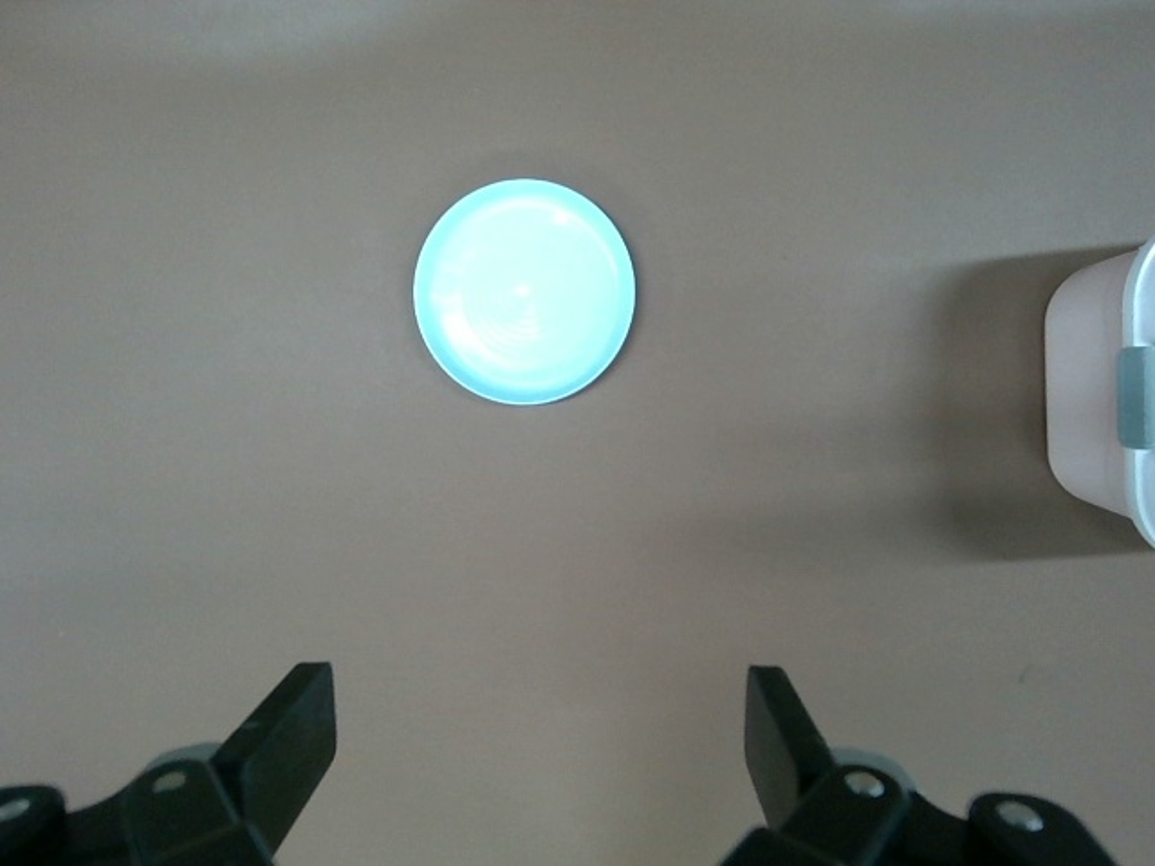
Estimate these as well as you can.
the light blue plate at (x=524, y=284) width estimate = 184 millimetres
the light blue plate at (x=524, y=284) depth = 591 millimetres
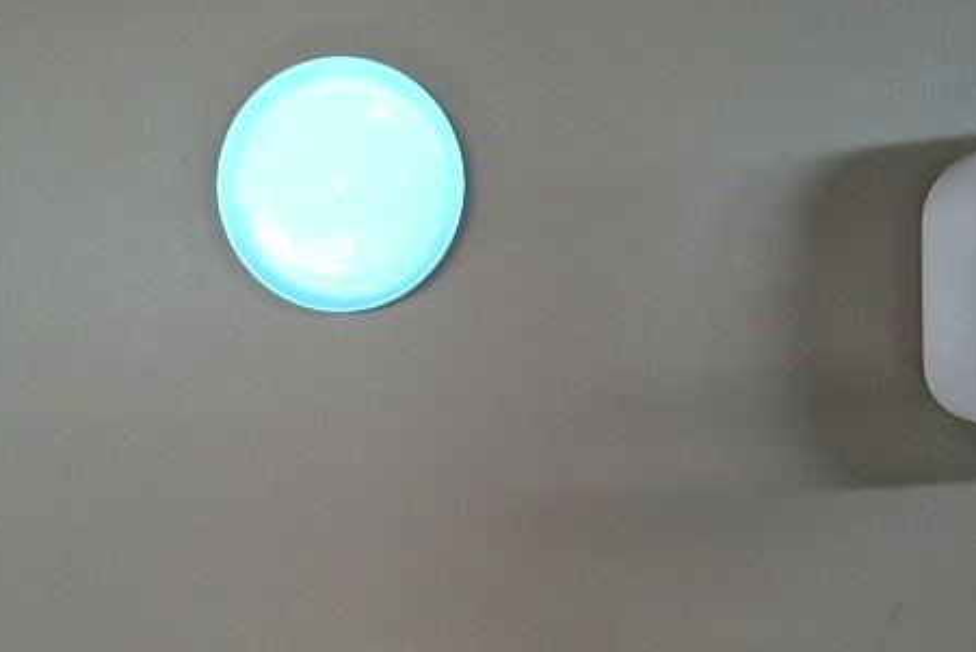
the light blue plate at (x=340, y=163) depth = 632 millimetres
